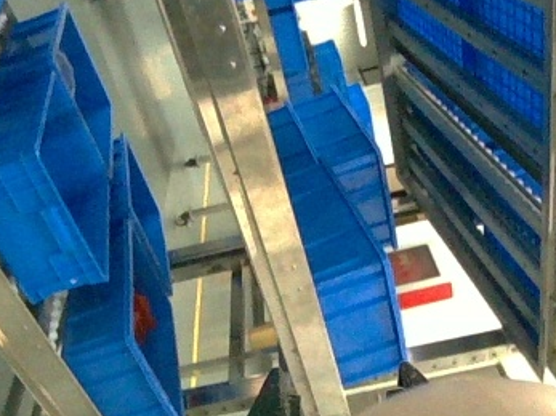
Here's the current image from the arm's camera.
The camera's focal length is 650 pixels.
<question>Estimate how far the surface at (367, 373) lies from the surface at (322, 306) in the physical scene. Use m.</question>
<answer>They're about 0.246 m apart.</answer>
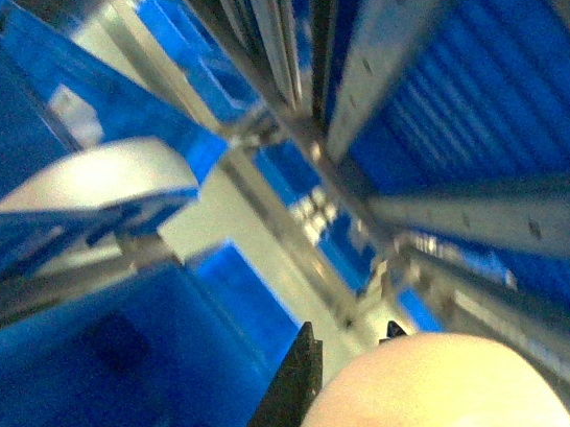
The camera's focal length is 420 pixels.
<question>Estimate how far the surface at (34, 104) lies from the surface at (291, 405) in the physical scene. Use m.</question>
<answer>They're about 0.732 m apart.</answer>
